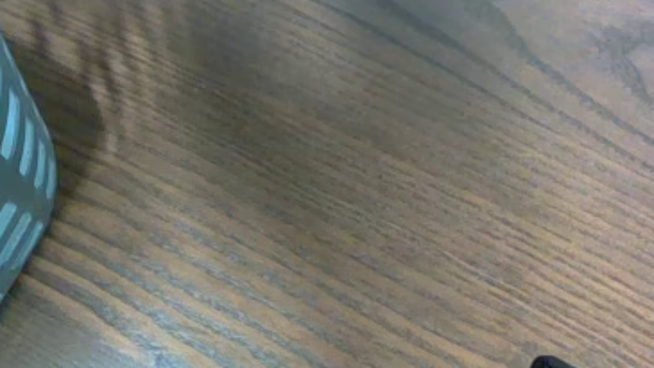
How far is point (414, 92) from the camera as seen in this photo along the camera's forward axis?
313 mm

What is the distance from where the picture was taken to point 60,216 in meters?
0.267

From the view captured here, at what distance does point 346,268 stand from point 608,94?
170 mm

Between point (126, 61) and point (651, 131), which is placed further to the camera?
point (651, 131)

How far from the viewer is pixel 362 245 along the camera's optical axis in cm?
29.1

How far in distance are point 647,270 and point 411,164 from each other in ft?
0.419

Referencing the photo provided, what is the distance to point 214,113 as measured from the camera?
29.2cm

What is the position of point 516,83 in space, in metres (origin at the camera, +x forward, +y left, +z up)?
(0.325, -0.098, 0.053)

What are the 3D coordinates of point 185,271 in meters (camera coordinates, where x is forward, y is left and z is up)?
(0.272, 0.068, -0.042)

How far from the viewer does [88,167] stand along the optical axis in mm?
274

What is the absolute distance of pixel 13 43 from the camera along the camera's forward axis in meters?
0.280

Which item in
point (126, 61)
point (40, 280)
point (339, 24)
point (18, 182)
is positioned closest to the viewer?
point (18, 182)

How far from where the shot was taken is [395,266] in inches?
11.47

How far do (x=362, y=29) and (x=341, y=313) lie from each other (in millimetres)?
148

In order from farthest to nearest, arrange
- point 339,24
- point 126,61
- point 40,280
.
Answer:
1. point 339,24
2. point 126,61
3. point 40,280

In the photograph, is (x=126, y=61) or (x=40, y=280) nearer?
(x=40, y=280)

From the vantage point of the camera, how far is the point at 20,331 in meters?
0.252

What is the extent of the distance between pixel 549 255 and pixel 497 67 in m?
0.101

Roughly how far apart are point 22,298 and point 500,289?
23.0cm

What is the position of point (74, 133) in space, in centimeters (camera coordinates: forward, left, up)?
(27.6, 12.6, 2.5)

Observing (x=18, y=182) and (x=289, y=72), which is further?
(x=289, y=72)

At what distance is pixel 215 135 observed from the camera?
0.289m

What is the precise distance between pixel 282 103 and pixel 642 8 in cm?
20.9
